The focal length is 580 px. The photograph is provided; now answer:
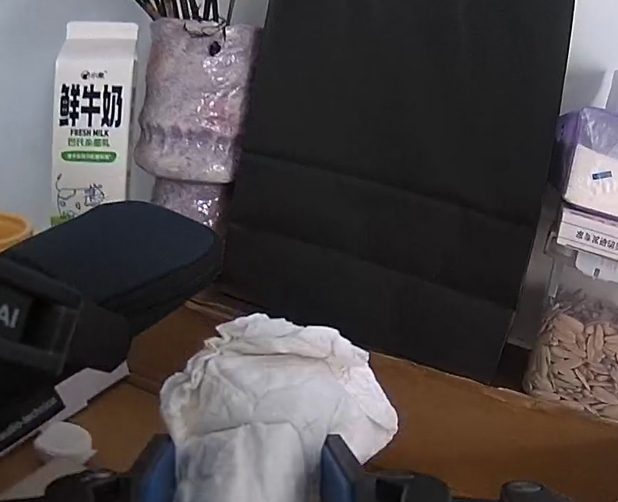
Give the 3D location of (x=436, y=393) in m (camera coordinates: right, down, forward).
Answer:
(0.064, 0.069, 0.277)

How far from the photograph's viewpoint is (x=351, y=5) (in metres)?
0.443

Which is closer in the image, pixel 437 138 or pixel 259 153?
pixel 437 138

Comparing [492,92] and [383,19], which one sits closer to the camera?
[492,92]

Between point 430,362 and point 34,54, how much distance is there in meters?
0.675

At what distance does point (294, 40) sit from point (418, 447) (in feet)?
1.104

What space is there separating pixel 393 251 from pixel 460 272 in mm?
57

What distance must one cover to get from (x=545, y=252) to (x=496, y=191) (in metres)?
0.058

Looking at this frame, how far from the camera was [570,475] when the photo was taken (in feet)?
0.851

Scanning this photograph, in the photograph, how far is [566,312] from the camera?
0.399 m

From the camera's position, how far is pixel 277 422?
12.9 centimetres

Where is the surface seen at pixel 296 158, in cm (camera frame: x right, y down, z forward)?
(-1.0, -7.7, 48.1)

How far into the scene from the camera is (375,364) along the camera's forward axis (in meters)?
0.285

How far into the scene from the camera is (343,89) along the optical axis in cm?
45.5

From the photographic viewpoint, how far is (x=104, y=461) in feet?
0.873

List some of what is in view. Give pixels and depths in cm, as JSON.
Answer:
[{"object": "crumpled white cloth", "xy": [274, 413], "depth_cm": 13.1}]

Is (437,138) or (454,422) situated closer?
(454,422)

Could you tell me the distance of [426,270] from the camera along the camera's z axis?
0.444 m
